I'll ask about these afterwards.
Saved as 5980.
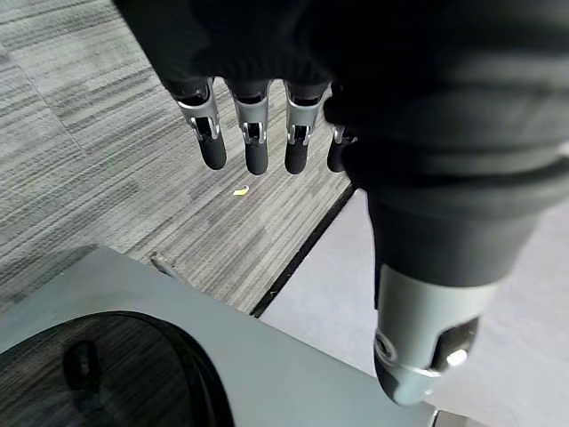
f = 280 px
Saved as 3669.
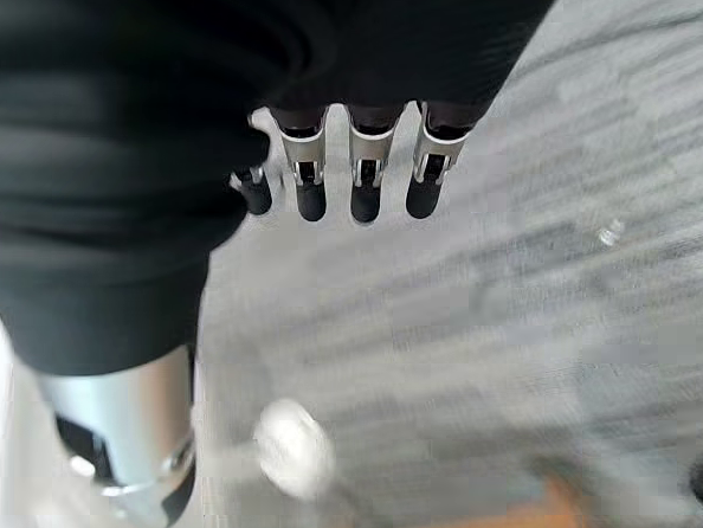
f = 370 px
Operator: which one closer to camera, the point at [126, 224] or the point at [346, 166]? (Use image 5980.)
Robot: The point at [346, 166]
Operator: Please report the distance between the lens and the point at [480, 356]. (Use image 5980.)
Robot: 69.2 cm
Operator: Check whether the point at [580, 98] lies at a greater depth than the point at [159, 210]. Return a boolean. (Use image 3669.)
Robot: True
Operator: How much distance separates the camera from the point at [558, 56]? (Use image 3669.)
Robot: 63.5 cm
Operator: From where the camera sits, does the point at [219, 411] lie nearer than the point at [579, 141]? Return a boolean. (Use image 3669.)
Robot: False
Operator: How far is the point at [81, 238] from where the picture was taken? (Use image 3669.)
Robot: 4.2 cm
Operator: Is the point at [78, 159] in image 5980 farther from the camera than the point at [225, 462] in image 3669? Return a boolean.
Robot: False
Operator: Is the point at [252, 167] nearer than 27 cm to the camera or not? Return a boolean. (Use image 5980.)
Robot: True
